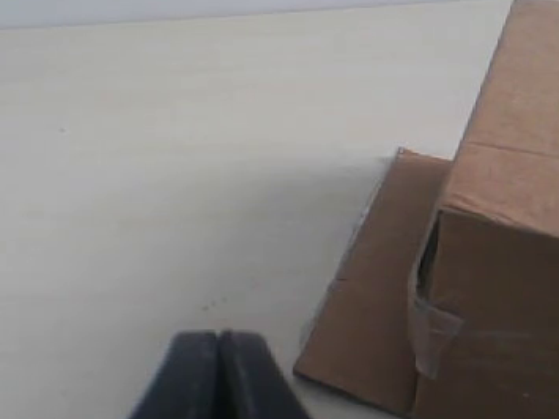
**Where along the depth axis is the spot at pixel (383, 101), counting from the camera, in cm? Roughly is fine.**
54

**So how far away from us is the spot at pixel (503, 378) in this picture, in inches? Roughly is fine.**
11

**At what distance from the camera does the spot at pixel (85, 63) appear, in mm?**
607

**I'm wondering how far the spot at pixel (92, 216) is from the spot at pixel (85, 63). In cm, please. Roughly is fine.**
21

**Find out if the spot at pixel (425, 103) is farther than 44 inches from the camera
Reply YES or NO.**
NO.

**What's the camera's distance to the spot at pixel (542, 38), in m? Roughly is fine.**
0.37

